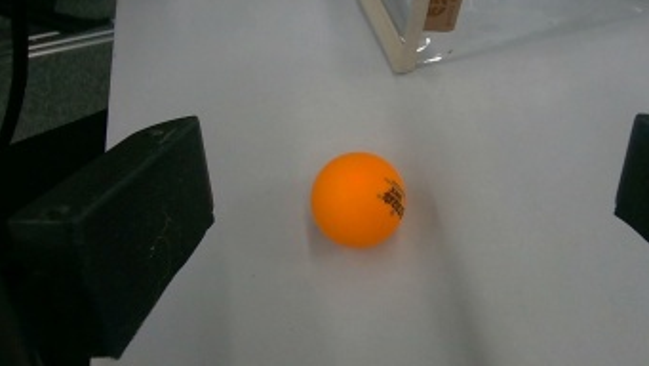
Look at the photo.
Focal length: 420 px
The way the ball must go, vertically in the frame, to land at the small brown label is up.
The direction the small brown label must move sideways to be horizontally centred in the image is left.
